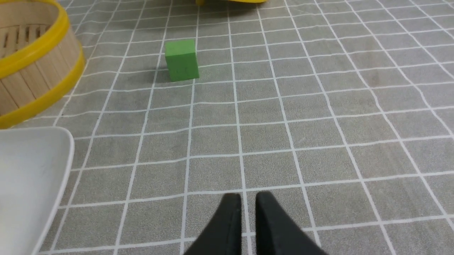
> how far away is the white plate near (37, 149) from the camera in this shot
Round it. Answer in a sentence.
The estimated depth of the white plate near (37, 149) from the camera is 0.30 metres.
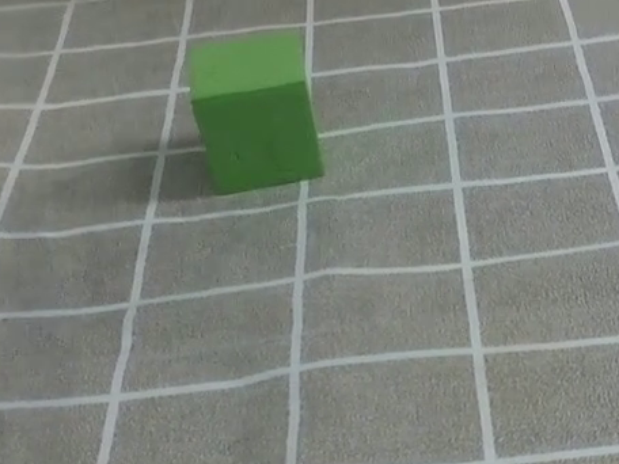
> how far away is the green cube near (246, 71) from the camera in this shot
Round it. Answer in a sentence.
The estimated depth of the green cube near (246, 71) from the camera is 0.39 metres.
